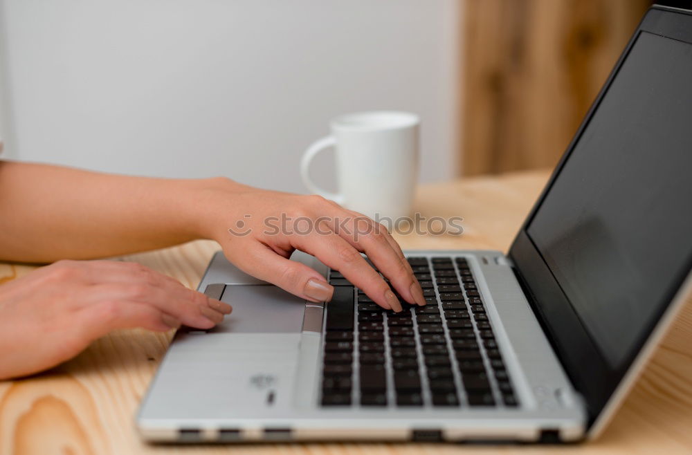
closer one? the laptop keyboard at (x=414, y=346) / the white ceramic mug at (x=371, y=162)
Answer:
The closer one is the laptop keyboard.
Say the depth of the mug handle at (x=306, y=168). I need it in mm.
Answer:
Its depth is about 1016 mm.
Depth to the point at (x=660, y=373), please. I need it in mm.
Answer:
Looks like 674 mm.
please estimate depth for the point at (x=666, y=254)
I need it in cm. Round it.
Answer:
60 cm, roughly.
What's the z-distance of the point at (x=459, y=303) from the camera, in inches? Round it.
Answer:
I'd say 29 in.
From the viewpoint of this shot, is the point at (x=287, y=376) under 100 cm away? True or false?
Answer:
true
